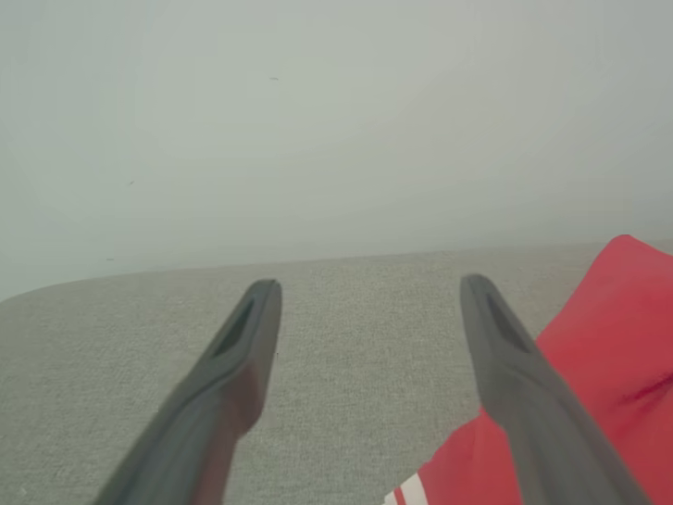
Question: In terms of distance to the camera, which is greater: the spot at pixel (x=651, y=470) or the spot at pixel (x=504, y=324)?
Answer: The spot at pixel (x=651, y=470) lies farther out.

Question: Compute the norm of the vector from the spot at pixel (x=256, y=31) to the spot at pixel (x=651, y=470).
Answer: Estimated: 548 mm.

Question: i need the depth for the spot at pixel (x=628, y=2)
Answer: 490 mm.

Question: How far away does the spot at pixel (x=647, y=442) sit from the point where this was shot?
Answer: 193 mm or so.

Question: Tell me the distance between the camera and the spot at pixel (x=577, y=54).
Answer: Close to 519 mm.

